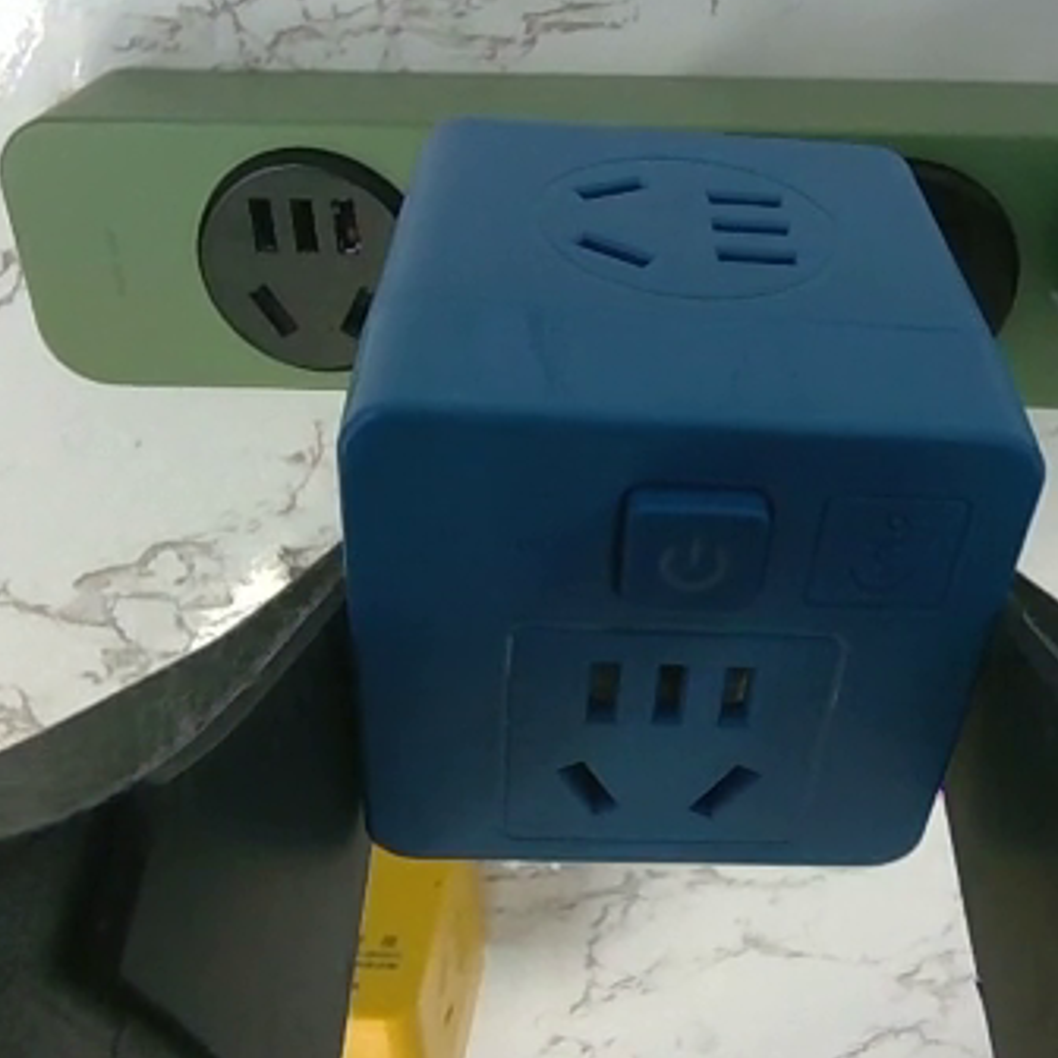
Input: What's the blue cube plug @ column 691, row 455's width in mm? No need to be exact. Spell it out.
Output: Fifty-eight millimetres
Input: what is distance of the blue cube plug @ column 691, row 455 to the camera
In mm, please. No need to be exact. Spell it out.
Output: One hundred millimetres
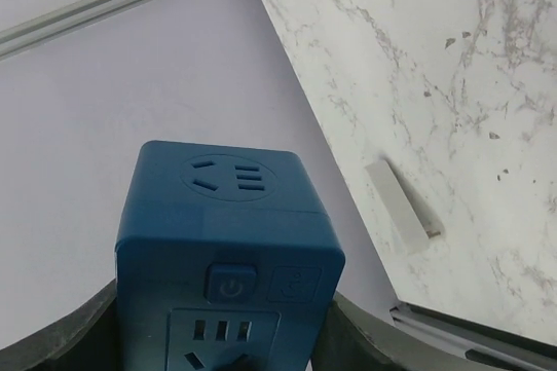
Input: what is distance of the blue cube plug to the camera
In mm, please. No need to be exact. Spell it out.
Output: One hundred one millimetres
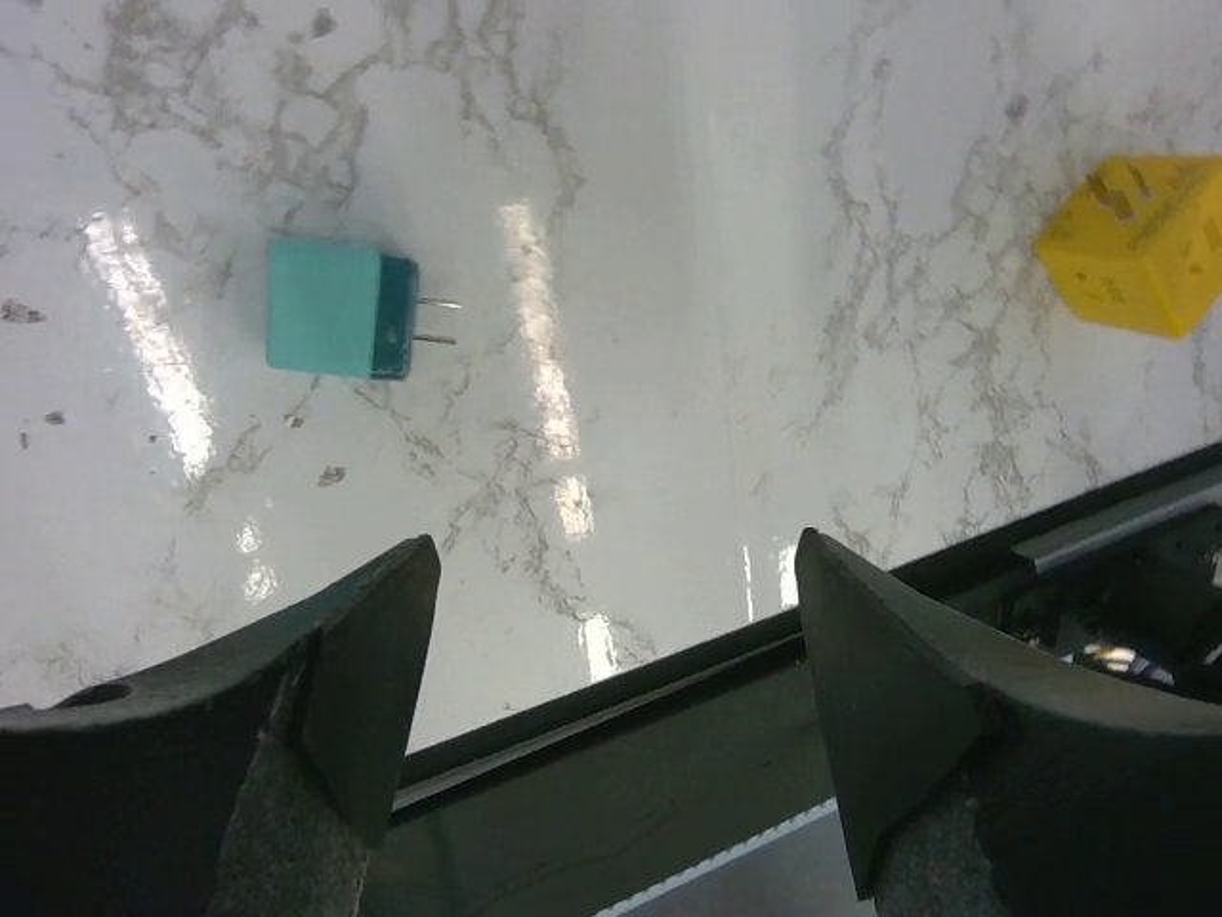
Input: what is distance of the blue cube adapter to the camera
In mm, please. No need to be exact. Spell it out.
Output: Two hundred thirty-three millimetres
